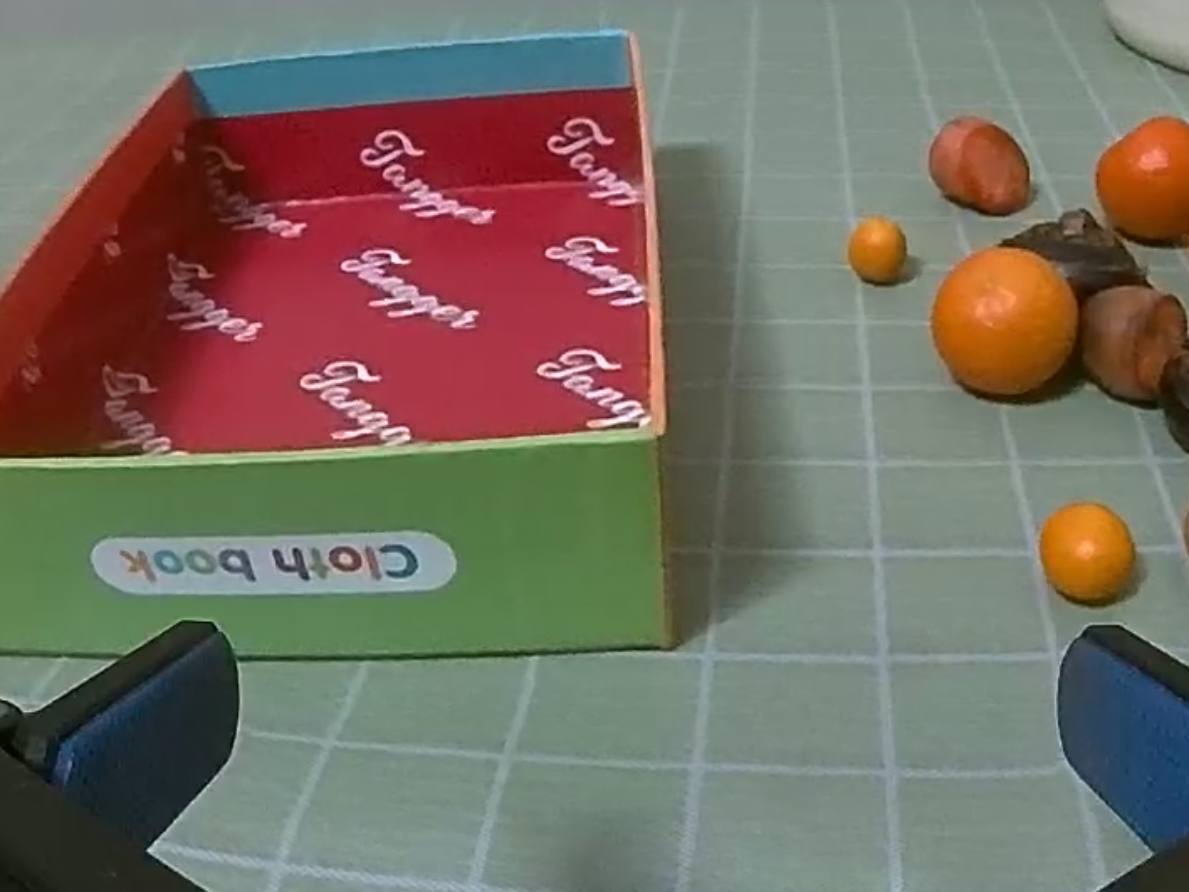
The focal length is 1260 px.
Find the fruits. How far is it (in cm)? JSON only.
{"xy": [1117, 316], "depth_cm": 31.4}
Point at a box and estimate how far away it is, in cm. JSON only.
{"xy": [303, 548], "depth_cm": 24.0}
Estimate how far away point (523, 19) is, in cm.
64.1
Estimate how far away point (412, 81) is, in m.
0.43
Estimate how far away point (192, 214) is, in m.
0.43
